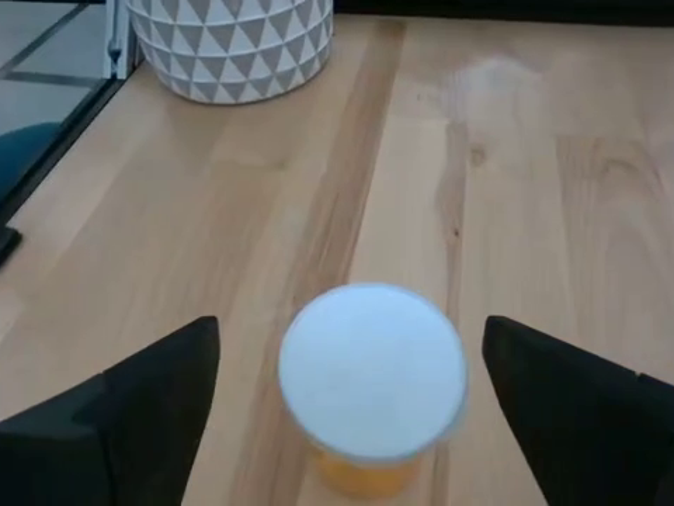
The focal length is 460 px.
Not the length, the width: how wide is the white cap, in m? It measures about 0.043 m.
